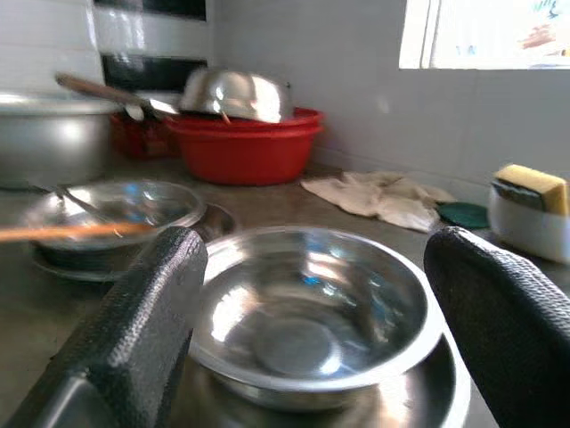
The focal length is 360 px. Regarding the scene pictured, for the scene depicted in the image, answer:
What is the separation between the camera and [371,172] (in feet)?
2.146

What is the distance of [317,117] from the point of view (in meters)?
0.594

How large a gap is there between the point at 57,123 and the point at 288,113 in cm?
33.9

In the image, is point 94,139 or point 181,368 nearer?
point 181,368

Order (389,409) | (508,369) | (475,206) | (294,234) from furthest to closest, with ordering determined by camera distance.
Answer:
(475,206), (294,234), (389,409), (508,369)

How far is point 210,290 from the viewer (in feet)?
0.797

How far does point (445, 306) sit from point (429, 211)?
426 mm

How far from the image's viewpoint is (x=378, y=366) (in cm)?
16.2

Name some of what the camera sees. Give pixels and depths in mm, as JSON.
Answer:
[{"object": "round steel bowl", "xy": [307, 304], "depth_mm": 265}]

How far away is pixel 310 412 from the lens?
18.6 centimetres

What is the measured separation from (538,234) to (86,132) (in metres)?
0.590

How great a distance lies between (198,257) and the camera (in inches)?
3.55

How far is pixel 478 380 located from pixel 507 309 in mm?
21

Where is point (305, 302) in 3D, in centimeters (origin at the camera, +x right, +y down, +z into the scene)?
(1.4, 6.8, 26.6)

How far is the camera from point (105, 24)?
2.741 feet

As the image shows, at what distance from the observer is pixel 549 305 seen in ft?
0.203

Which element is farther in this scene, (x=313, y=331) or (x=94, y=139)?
(x=94, y=139)

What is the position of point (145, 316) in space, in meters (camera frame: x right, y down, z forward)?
(-0.024, 0.018, 0.061)
